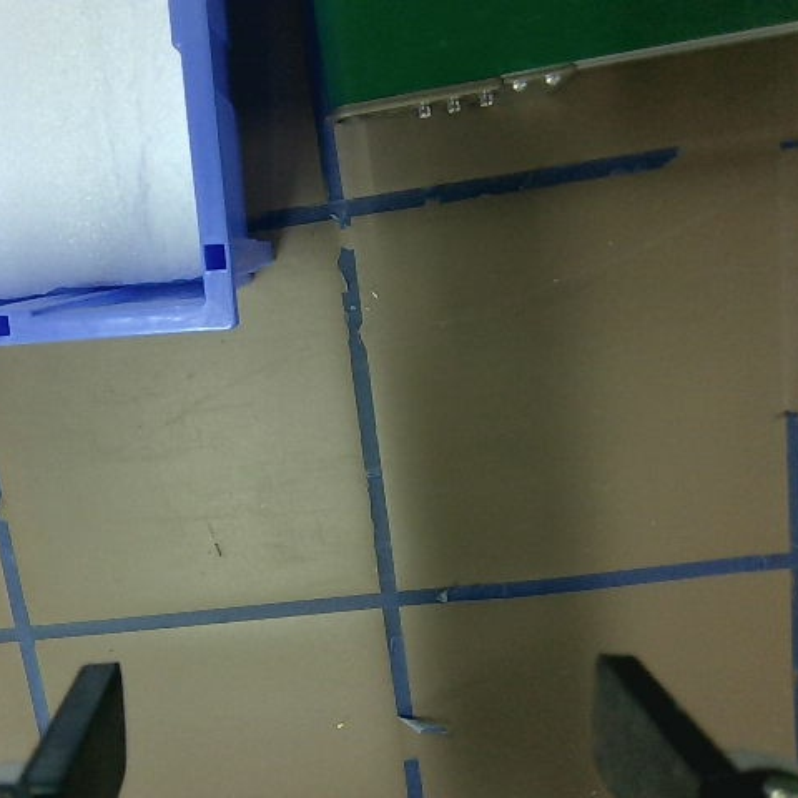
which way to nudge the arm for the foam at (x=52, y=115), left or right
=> left
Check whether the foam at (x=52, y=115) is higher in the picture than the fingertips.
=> yes
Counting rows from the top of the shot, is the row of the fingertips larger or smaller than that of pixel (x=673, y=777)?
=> smaller
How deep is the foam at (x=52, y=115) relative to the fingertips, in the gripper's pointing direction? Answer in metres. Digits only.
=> 0.260
